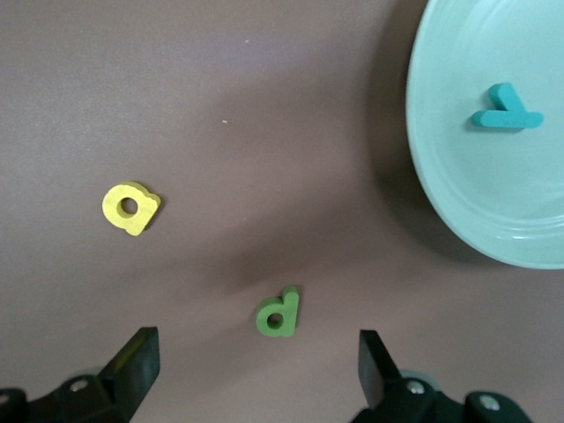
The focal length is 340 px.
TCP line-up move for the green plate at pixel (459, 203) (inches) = right 4, then up 2
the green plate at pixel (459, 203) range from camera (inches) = 7
